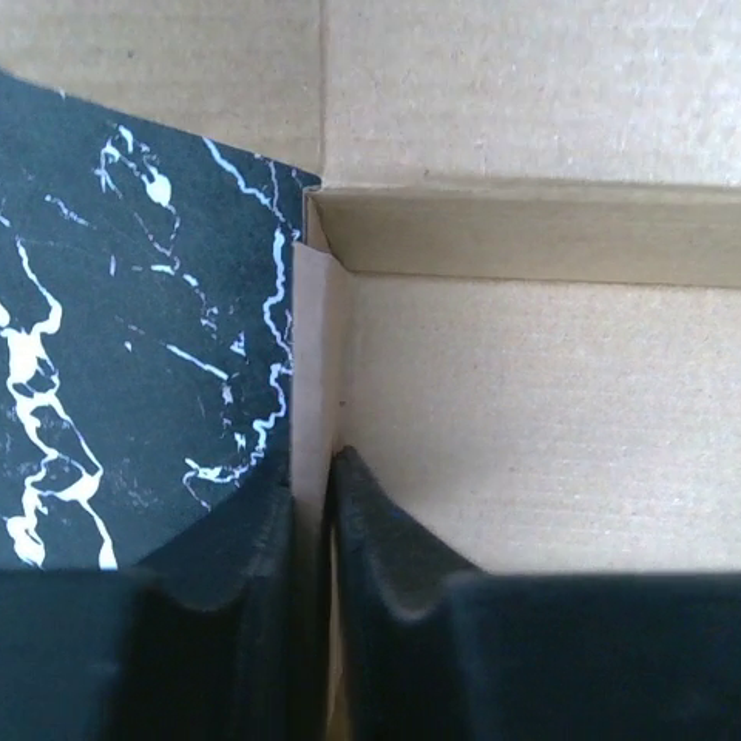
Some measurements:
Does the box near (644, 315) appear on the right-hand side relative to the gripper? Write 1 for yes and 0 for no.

1

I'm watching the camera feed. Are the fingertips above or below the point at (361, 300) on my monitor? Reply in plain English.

In the shot, the fingertips are below the point at (361, 300).

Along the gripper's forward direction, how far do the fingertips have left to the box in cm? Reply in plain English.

Something like 2.2 cm.

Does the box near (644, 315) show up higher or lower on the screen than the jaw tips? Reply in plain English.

In the 2D image, the box near (644, 315) appears higher than the jaw tips.

